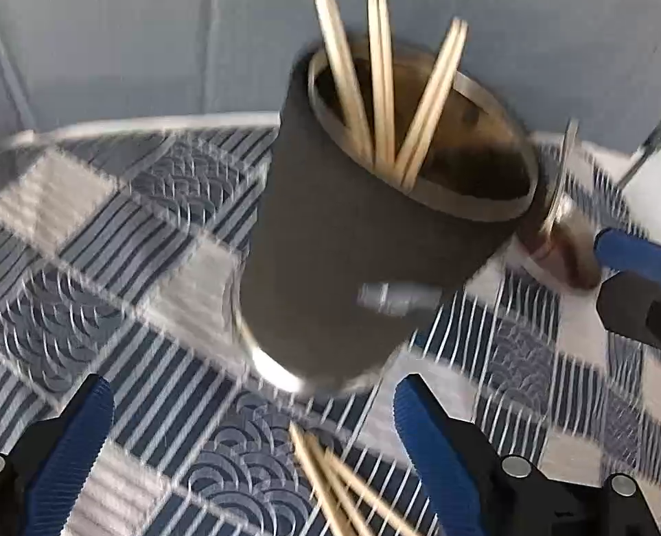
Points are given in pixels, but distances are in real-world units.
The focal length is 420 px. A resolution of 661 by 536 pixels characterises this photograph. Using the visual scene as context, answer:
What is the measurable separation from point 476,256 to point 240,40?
237 millimetres

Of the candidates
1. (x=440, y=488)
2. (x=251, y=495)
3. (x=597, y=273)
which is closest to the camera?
(x=440, y=488)

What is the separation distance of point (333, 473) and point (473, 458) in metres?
0.156

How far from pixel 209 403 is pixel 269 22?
0.258 metres

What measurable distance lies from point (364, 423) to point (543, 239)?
0.834 feet

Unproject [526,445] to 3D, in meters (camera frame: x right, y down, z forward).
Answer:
(0.147, 0.125, 0.263)

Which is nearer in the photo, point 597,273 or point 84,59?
point 84,59

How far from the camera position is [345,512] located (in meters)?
0.206

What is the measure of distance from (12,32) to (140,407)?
0.846ft

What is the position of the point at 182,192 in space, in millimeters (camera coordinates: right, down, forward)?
(-105, -55, 287)

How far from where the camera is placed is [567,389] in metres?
0.303

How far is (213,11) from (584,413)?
0.419m

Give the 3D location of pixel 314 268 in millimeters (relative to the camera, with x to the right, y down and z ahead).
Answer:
(-6, 0, 153)

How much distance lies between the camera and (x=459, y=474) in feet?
0.253

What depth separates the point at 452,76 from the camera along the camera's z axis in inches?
6.70

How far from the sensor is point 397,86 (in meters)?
0.180

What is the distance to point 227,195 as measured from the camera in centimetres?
29.8

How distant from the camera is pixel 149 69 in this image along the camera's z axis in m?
0.264

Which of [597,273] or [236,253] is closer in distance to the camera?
[236,253]

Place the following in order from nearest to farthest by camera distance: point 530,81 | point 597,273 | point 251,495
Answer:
point 251,495
point 597,273
point 530,81

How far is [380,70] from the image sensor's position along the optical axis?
16.7 centimetres

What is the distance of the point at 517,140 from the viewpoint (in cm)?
16.2
